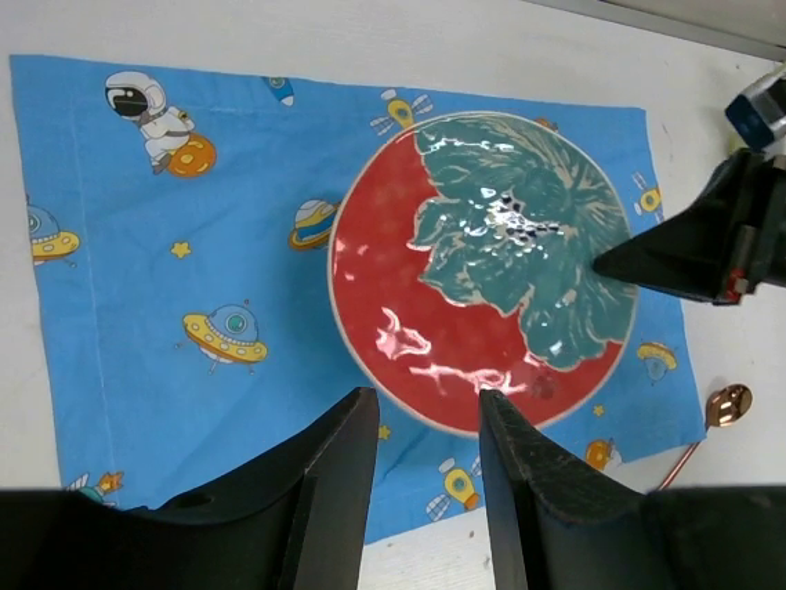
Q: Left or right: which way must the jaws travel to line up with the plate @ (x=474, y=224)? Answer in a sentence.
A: From the hand's current position, the plate @ (x=474, y=224) is to the right.
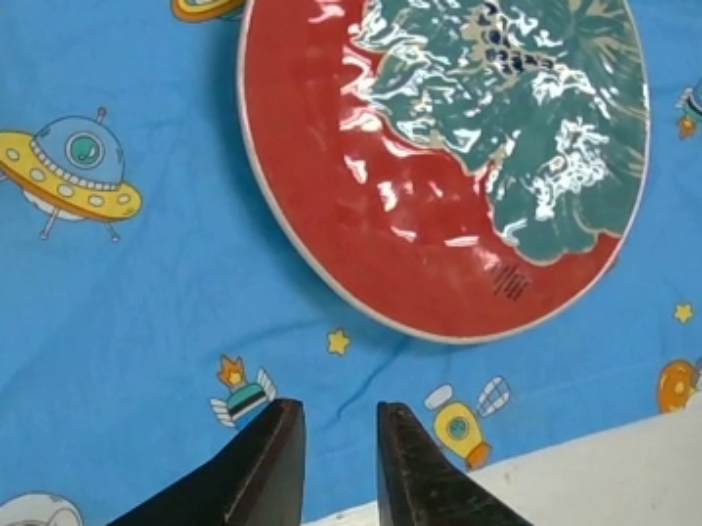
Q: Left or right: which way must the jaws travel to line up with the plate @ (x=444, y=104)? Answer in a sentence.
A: From the hand's current position, the plate @ (x=444, y=104) is to the right.
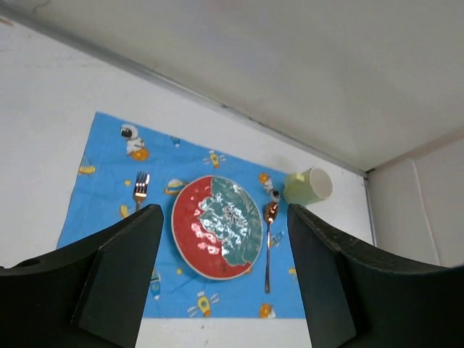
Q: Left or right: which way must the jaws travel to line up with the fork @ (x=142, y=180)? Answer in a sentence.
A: From the hand's current position, the fork @ (x=142, y=180) is to the left.
